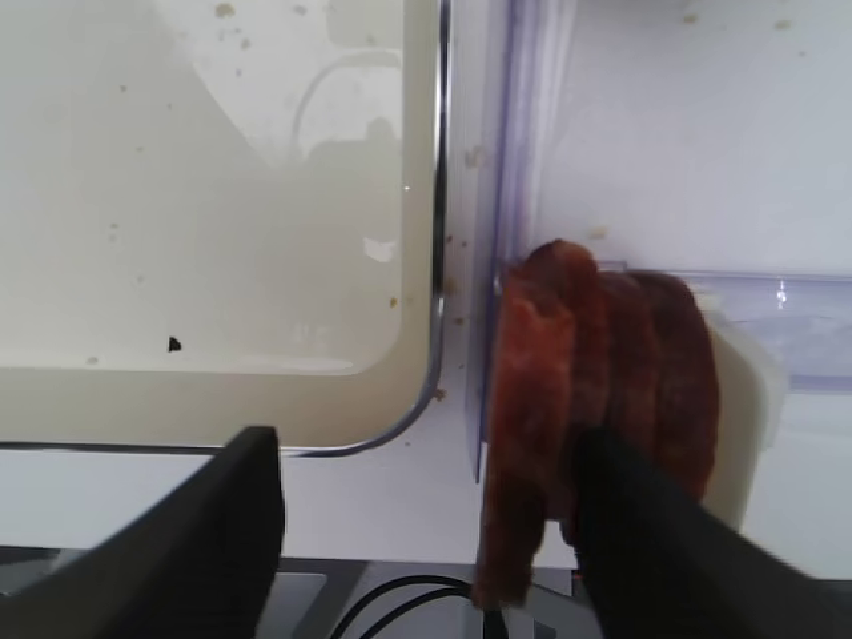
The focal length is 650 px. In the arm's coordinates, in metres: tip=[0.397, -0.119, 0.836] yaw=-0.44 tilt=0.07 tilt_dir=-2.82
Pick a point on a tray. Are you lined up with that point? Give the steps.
Tray: pixel (201, 200)
Where the gripper would land: (440, 318)
Offset right in the image ≈ -0.062 m
Offset up in the image ≈ 0.033 m
Image right, in the arm's axes = (cos(yaw), sin(yaw)) = (cos(-0.44), sin(-0.44)) = (0.905, -0.426)
Image up, in the arm's axes = (-sin(yaw), cos(yaw)) = (0.426, 0.905)
Move = offset right × image right + offset up × image up = -0.062 × (0.905, -0.426) + 0.033 × (0.426, 0.905) = (-0.042, 0.056) m
New position = tip + move = (0.397, -0.119) + (-0.042, 0.056) = (0.355, -0.063) m
Length of the move = √((-0.042)² + 0.056²) = 0.070 m
Lined up (within 0.02 m)? 0.070 ≥ 0.02, so no
